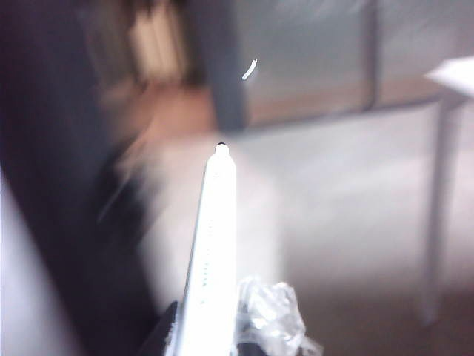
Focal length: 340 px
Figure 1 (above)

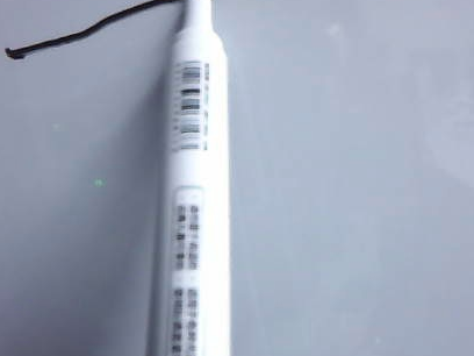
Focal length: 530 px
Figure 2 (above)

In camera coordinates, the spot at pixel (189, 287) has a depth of 3.7 in.
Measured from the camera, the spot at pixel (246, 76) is 6.1 in away.
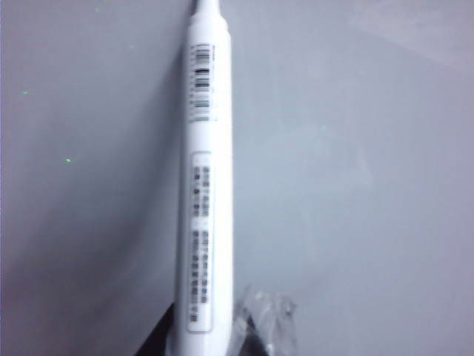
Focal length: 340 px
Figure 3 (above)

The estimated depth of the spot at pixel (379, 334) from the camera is 8.0 in.
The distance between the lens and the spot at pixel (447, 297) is 7.4 in.
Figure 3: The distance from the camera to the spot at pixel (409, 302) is 7.5 in.
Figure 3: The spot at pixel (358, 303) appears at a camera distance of 7.5 in.
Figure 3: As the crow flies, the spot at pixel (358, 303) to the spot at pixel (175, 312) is 5.3 in.
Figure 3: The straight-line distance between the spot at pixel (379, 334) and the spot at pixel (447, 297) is 1.8 in.
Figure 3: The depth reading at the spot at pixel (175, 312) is 3.6 in.
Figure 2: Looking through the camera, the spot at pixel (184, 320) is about 3.6 in away.
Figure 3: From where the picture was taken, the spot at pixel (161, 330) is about 3.3 in away.
